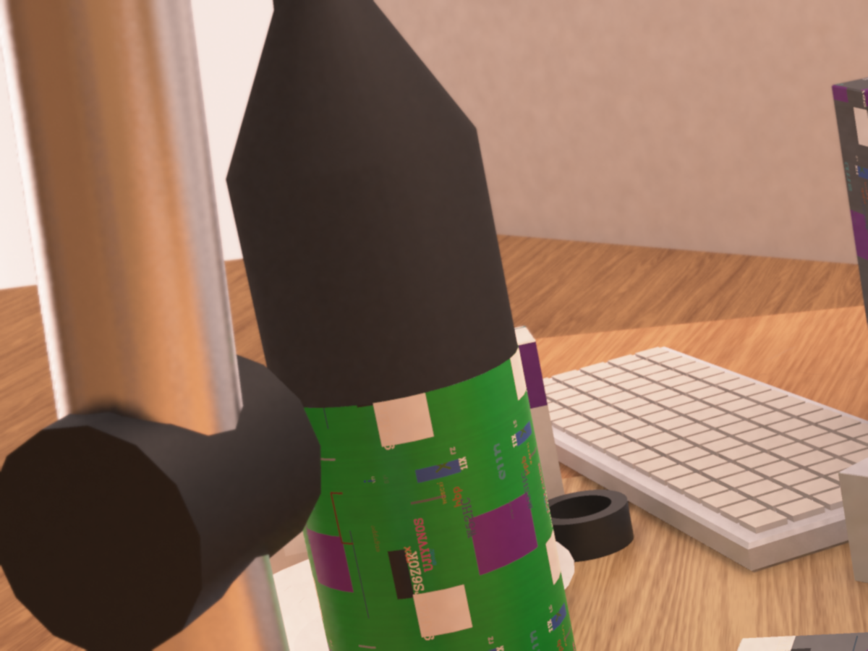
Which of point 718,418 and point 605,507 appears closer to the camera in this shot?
point 605,507

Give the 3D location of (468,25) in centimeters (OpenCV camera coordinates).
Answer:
(9.8, -85.7, 542.2)

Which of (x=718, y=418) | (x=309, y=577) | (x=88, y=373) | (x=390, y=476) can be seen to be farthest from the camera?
(x=718, y=418)

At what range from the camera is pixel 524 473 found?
25.70 inches

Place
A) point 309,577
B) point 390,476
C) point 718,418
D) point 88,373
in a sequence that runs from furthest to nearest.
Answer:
point 718,418
point 309,577
point 390,476
point 88,373

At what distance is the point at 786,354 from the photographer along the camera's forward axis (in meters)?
1.181

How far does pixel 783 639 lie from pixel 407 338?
193 millimetres

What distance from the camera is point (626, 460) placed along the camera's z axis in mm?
974

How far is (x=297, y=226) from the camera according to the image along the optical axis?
617mm

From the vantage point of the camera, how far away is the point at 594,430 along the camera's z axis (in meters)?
1.041

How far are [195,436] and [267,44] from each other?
0.755 ft

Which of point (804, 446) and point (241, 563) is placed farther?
point (804, 446)

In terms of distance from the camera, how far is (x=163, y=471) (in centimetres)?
42.1

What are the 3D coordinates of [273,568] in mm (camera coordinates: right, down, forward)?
(-79, 121, 939)

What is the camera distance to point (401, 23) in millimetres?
5739

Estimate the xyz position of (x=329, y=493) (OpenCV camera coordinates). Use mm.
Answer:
(-35, 57, 643)

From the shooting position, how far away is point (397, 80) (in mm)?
623

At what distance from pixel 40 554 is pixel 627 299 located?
4.014 metres

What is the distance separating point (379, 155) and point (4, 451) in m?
3.666

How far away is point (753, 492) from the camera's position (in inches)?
34.93

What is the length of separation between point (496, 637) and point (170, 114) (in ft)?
0.929

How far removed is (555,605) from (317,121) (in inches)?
7.50

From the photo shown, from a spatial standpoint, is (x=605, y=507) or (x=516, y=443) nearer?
(x=516, y=443)
